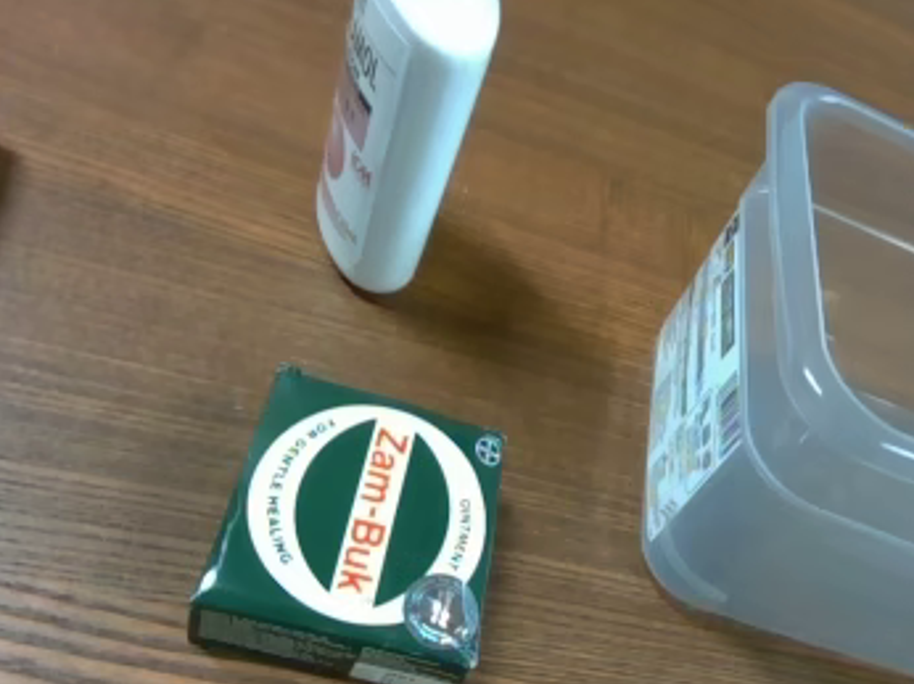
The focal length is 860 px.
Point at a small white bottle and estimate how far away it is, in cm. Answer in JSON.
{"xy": [363, 196], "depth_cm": 24.1}
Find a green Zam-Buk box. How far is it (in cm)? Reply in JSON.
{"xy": [344, 582], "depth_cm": 18.8}
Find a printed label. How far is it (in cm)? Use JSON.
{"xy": [690, 426], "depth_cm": 23.0}
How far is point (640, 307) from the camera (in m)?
0.316
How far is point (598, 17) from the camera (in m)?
0.427
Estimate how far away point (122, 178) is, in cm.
25.9
